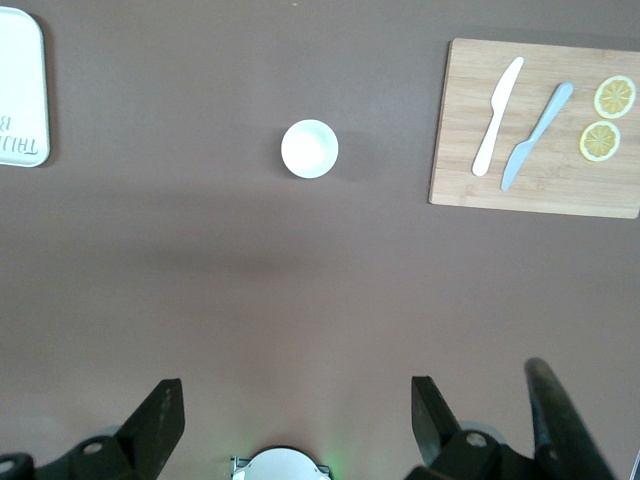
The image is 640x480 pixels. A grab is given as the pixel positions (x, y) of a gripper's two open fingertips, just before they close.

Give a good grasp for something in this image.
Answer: [[308, 116], [311, 181]]

